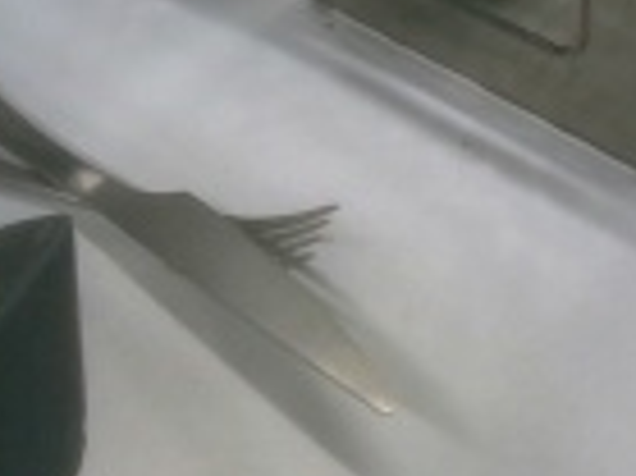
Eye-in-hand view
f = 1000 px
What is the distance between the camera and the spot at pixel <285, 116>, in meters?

0.314

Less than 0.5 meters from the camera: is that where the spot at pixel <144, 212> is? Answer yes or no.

Yes

